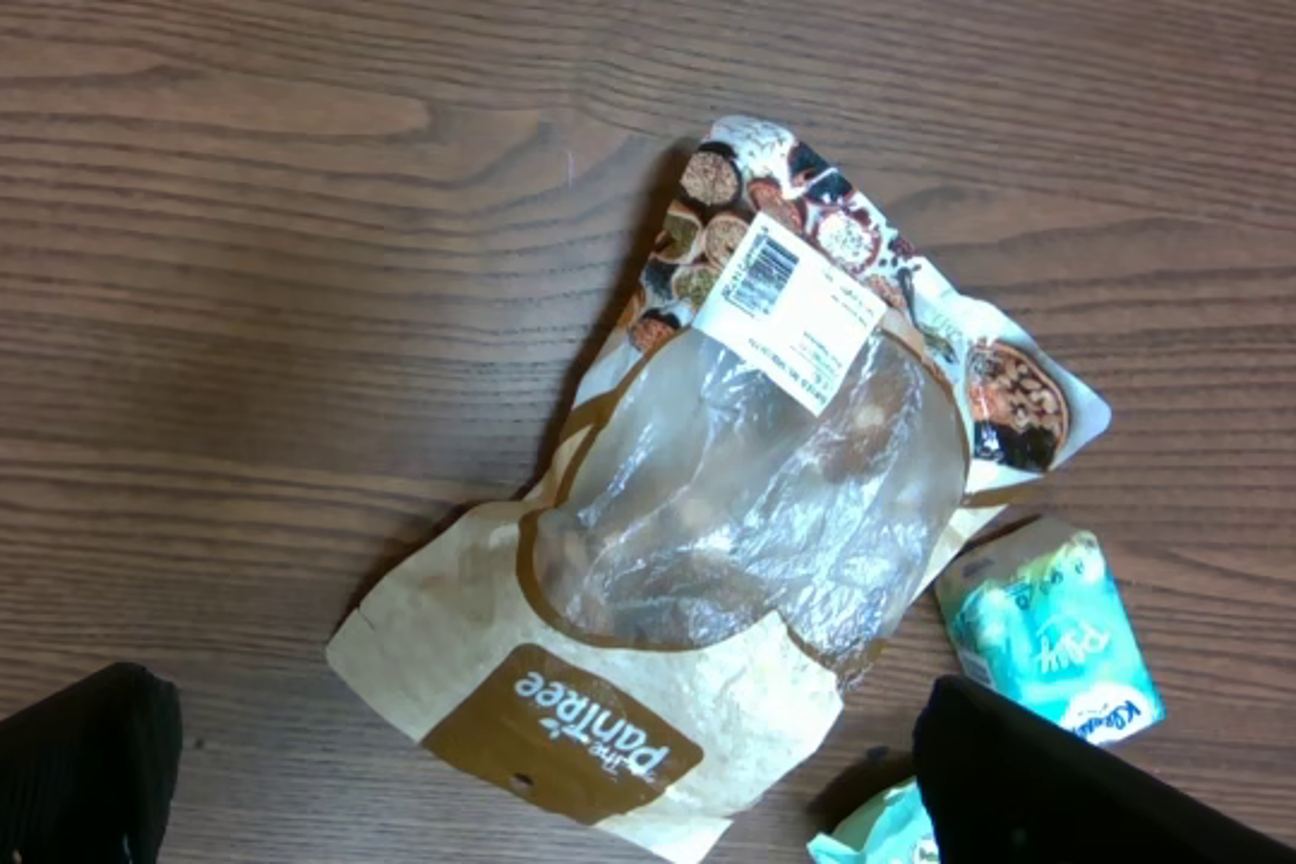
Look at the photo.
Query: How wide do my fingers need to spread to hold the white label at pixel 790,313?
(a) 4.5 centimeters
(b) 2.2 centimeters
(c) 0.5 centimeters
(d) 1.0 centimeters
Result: a
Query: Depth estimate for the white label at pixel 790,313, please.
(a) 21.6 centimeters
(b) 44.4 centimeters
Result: a
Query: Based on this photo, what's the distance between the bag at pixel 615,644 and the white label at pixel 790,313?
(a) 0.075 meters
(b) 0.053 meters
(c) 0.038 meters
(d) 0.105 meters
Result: d
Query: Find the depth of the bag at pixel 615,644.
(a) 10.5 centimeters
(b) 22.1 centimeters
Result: b
